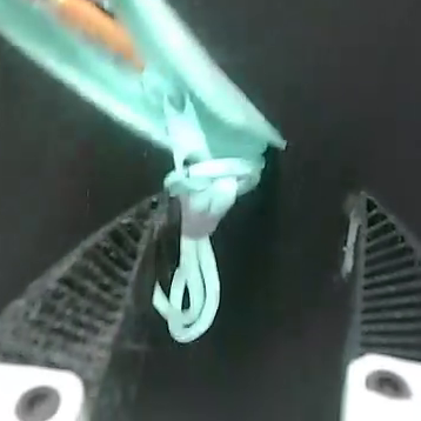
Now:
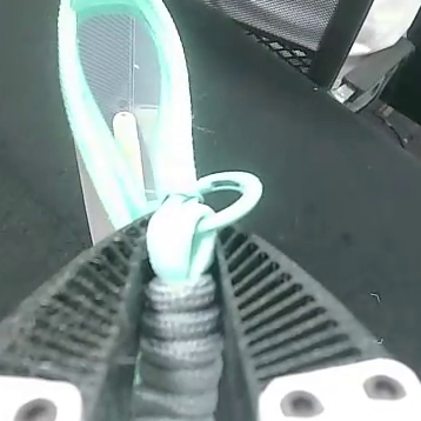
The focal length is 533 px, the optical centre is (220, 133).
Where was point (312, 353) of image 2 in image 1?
on the gripper
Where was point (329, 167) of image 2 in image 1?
out of view
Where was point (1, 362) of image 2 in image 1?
on the gripper
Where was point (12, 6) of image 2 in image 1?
out of view
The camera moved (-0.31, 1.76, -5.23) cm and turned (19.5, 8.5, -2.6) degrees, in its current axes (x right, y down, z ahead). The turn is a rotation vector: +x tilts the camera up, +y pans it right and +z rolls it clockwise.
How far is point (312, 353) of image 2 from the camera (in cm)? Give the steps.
Same point in image 1: it moves with the camera, so can't triangulate
Depth ≈ 8.3 cm
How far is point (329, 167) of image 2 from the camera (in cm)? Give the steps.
Same point in image 1: out of view, so can't triangulate
Depth ≈ 46.4 cm
